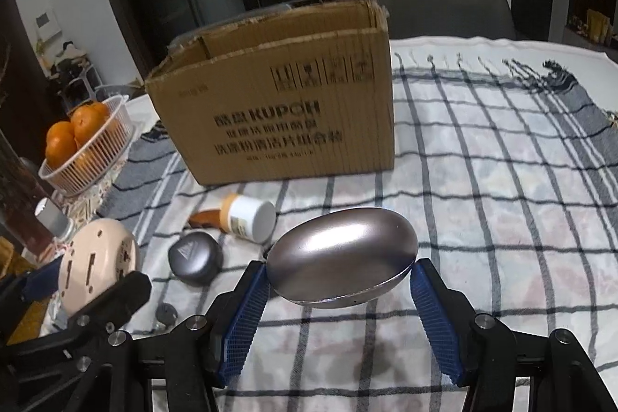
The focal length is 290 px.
which direction does the dark grey rounded case at (194, 257) need to be dragged to reach the silver oval case at (344, 257), right or left?
Answer:
Right
Toward which side of the image, left or right, must the checked cloth at (499, 195) move to be horizontally centred?
Answer:
Left
To get to the checked cloth at (499, 195), what vertical direction in the photo does the dark grey rounded case at (194, 257) need to move in?
Answer:
Up
The checked cloth at (499, 195) stays put; if you carried the toy there, would you move it right or left across the image?
Answer:
Right
